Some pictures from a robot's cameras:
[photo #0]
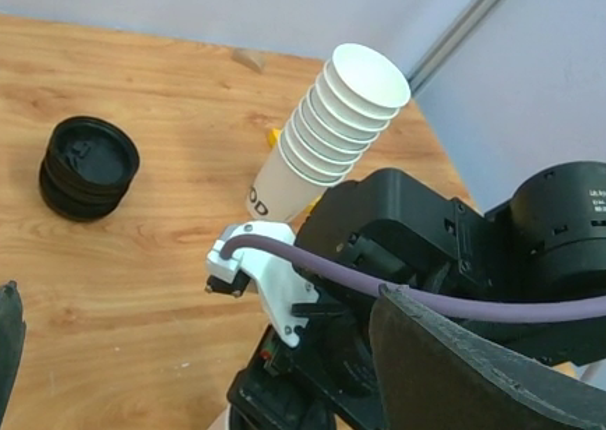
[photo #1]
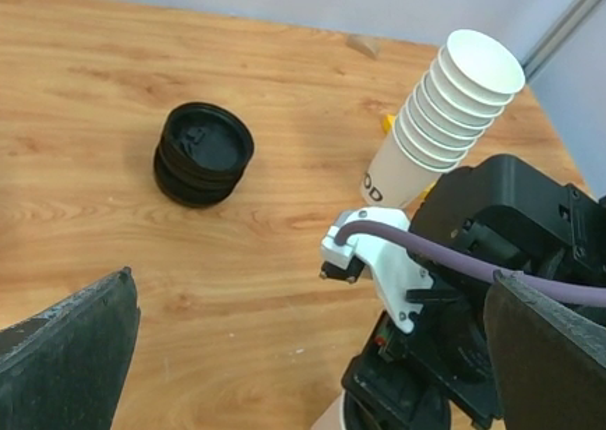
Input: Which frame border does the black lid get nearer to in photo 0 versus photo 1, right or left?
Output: left
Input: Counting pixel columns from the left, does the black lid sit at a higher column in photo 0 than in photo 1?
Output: no
